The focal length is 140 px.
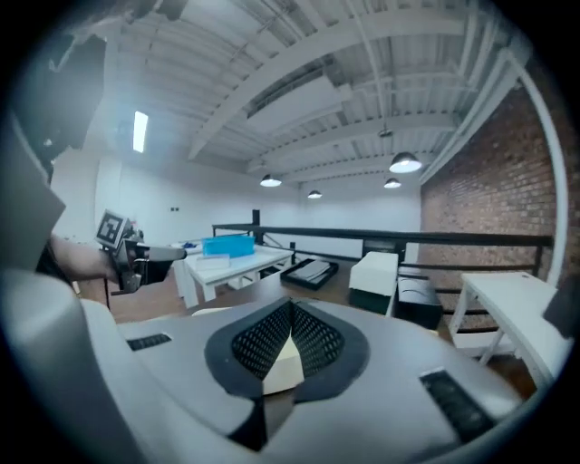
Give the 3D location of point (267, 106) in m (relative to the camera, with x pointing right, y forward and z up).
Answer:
(-0.317, 1.484, 1.703)

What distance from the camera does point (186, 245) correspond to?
141.7cm

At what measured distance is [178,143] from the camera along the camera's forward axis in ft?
8.217

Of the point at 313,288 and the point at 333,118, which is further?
the point at 333,118

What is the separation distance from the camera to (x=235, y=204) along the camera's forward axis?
4.068 metres

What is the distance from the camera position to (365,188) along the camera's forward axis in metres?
4.373

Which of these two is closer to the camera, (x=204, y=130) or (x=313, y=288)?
(x=313, y=288)

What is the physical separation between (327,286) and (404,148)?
12.956 feet

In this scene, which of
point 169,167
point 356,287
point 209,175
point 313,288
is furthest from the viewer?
point 209,175

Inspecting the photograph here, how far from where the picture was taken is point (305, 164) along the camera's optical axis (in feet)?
14.060

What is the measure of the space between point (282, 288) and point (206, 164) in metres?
4.157

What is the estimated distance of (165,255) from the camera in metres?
0.219

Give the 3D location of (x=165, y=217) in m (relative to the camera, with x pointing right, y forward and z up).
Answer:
(-3.184, 2.748, 0.341)

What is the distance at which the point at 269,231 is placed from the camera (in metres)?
1.506

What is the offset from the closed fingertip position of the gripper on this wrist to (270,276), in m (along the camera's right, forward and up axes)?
(-0.106, 0.628, -0.206)

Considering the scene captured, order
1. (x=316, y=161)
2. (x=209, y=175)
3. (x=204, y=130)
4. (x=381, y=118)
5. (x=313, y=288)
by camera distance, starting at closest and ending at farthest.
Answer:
(x=313, y=288)
(x=381, y=118)
(x=204, y=130)
(x=209, y=175)
(x=316, y=161)

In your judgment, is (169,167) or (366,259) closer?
(366,259)

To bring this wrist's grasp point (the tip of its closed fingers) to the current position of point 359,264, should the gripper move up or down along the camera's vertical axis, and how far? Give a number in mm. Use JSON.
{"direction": "down", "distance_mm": 68}

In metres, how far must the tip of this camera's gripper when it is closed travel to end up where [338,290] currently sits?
0.545

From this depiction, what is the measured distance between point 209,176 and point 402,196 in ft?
19.698

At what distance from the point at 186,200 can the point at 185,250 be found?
389.5cm

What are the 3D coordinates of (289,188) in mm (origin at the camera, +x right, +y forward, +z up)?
(-57, 5707, 1778)

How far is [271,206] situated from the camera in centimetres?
505.9

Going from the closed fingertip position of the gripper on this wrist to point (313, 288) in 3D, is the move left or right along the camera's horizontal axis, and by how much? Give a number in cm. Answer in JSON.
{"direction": "right", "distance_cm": 10.6}

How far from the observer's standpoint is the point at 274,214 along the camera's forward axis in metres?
5.156

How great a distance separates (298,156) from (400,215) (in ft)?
12.334

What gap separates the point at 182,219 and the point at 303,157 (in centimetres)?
379.6
